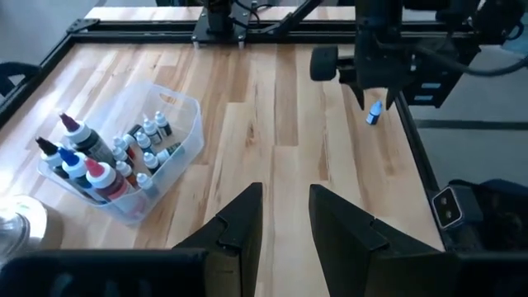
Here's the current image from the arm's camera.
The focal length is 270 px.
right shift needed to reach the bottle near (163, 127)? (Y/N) N
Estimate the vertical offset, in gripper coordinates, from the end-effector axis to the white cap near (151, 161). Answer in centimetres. Down 10cm
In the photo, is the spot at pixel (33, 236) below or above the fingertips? Below
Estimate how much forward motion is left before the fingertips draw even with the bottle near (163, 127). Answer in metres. 0.34m
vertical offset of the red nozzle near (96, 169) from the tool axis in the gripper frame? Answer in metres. Down 0.07m
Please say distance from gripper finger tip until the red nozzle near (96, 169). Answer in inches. 12in
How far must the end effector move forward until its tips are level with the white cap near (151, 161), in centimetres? 28cm
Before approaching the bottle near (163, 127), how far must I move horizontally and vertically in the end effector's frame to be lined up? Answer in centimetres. Left 19cm and down 6cm
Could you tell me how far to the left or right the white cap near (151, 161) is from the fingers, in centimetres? Left 19cm
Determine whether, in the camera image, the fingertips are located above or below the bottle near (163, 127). Below
